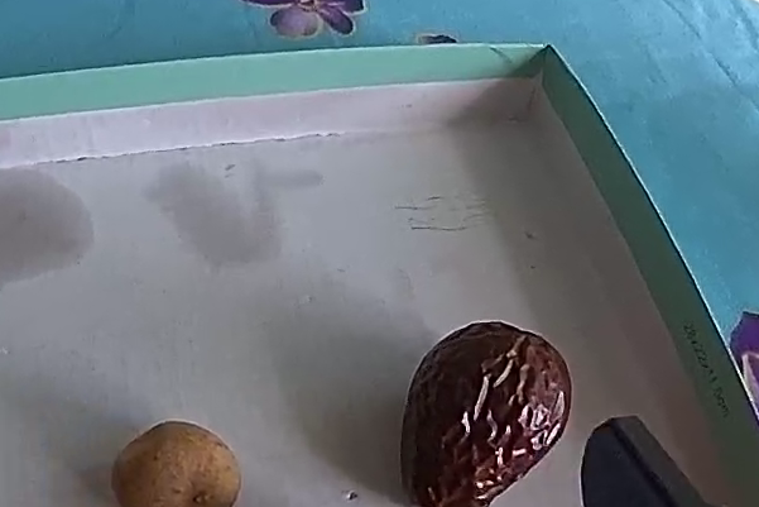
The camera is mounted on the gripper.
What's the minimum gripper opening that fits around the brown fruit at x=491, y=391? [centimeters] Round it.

It's about 4 centimeters across.

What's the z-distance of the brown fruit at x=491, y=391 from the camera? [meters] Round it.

About 0.15 meters.

